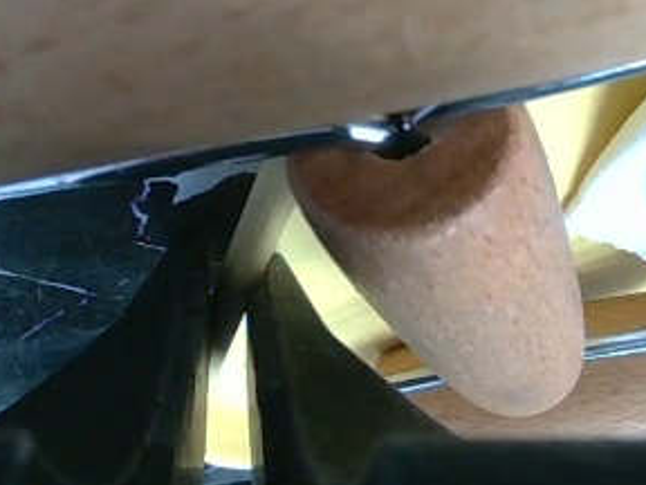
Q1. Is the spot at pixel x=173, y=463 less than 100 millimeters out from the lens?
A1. Yep

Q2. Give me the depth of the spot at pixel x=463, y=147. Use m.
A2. 0.098 meters

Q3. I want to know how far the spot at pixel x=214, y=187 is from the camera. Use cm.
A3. 13.3 centimeters

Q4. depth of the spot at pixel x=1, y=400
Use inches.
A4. 7.1 inches

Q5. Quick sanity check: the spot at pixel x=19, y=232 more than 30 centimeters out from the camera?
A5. Nope

